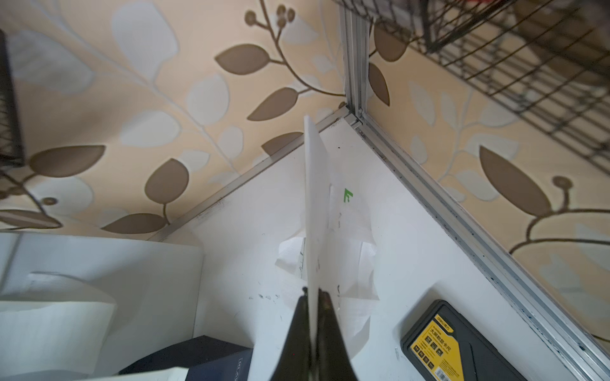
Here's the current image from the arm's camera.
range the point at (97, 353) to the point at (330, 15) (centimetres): 54.1
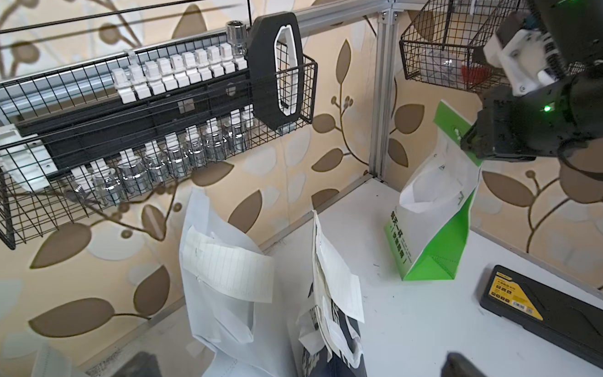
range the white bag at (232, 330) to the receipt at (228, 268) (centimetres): 8.8
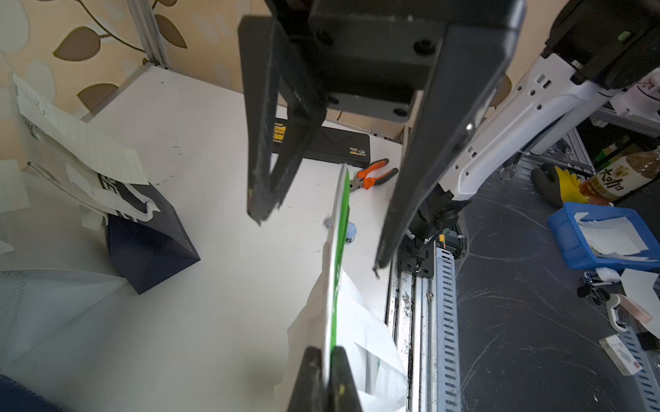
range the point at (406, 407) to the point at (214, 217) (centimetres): 43.7
